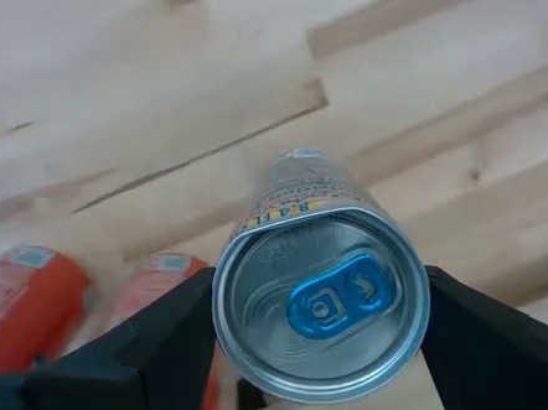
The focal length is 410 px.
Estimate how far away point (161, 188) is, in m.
0.250
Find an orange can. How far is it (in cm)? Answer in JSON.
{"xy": [4, 320], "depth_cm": 18.8}
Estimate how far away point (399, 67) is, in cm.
24.1
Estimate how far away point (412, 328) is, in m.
0.095
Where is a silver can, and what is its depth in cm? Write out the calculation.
Pixel: (320, 307)
Opposite edges: (244, 219), (391, 377)
Apparent size = √((391 - 244)² + (377 - 219)²) = 216 px
Actual size ≈ 5.2 cm
Distance from the camera = focal length · actual size / apparent size = 410 · 5.2 / 216 = 9.9 cm
